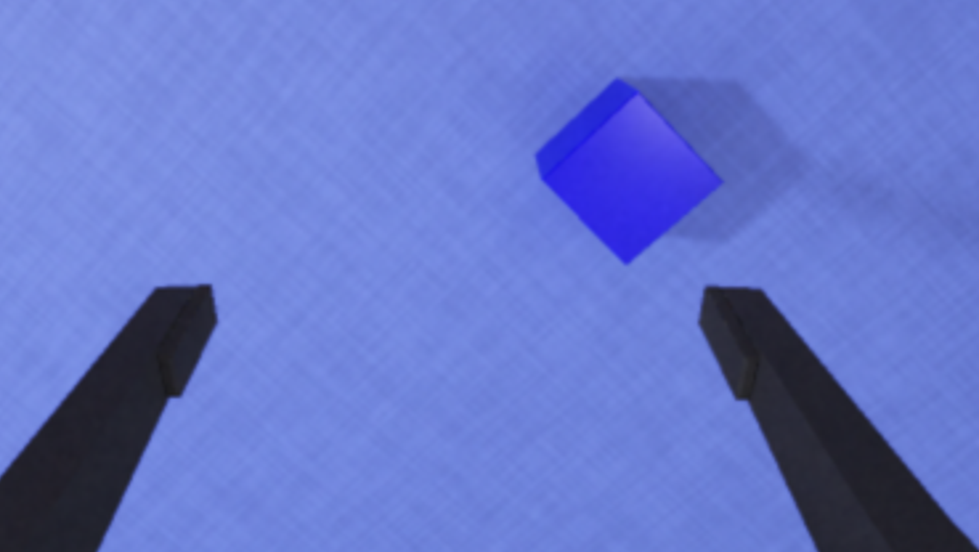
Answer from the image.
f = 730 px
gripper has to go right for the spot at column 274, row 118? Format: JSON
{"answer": false}
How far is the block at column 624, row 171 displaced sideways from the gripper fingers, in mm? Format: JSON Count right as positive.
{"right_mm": 49}
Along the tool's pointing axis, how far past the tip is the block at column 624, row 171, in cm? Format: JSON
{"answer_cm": 9.6}
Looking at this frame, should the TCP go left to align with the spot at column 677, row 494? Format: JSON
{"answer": false}
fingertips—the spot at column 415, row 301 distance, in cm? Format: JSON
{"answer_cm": 15.2}
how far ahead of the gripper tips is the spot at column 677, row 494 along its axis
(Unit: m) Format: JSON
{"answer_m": 0.103}
